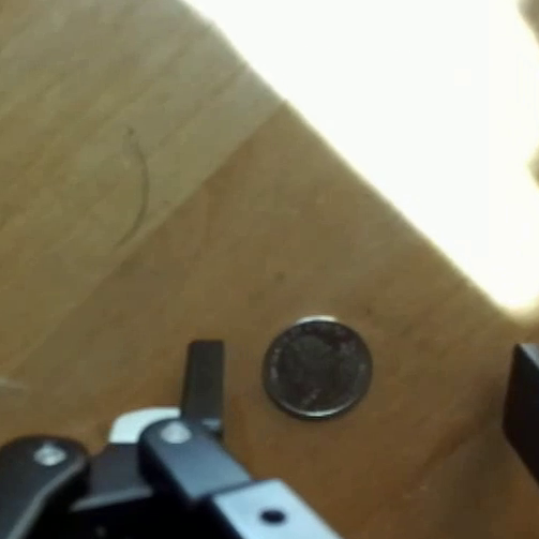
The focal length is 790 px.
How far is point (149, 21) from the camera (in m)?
0.153
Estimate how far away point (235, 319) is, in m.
0.172
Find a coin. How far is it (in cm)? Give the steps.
Pixel: (317, 370)
Edge pixels: (264, 368), (372, 368)
Span in pixels = 372 − 264 = 108 px
Real span ≈ 2.4 cm
Depth = focal length × real span / span in pixels = 790 × 2.4 / 108 = 17.6 cm
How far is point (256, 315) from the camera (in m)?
0.172
